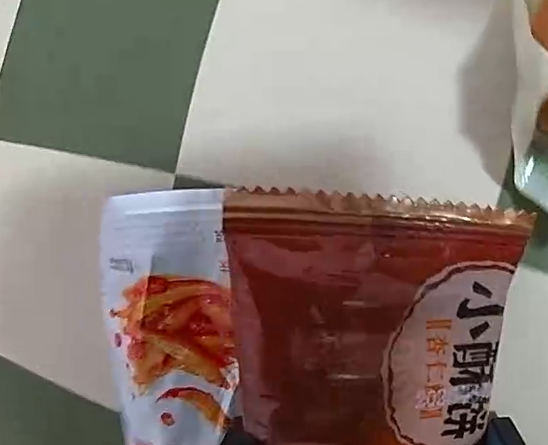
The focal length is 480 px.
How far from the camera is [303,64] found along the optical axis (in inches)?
4.64

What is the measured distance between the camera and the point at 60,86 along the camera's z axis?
5.52 inches

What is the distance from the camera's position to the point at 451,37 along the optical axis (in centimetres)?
10.8

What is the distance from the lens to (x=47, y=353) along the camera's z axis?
152 mm

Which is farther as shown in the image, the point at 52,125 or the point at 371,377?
the point at 52,125

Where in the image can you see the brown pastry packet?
(372, 370)

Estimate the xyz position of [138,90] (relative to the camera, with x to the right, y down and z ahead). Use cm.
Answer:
(-4.0, -3.8, 13.2)

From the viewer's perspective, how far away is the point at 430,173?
4.43 inches

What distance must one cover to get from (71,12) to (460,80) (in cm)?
12.1

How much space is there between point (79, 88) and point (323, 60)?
7.6cm

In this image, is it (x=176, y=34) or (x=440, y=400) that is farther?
(x=176, y=34)

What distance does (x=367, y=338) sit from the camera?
82mm

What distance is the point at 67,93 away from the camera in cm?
13.9

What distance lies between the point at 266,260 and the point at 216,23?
0.08 m

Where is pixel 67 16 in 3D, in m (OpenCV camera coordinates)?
(-0.070, -0.069, 0.138)

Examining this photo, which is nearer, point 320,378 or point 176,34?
point 320,378

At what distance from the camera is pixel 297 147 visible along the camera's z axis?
121 mm

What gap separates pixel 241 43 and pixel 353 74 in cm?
3.1
